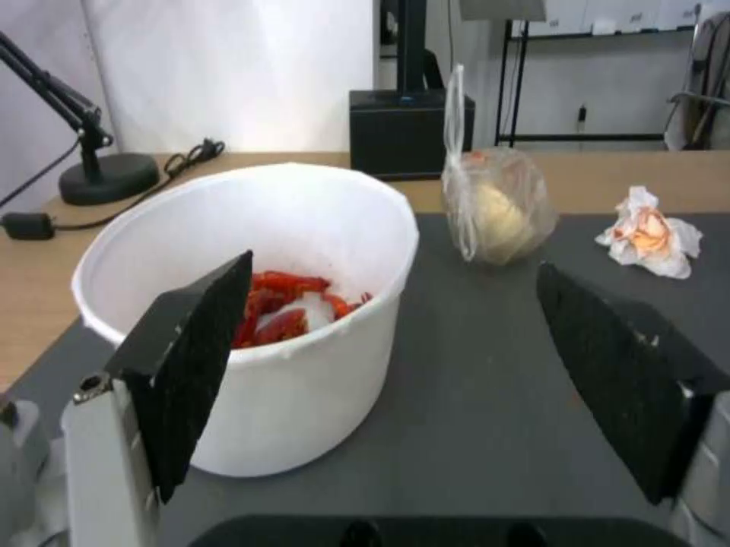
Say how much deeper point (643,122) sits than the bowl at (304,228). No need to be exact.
About 2923 mm
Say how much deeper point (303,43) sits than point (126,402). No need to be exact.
About 625 mm
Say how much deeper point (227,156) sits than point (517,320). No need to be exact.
About 430 mm
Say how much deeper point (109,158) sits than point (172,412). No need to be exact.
About 577 mm
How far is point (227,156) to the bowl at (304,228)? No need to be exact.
About 485 mm
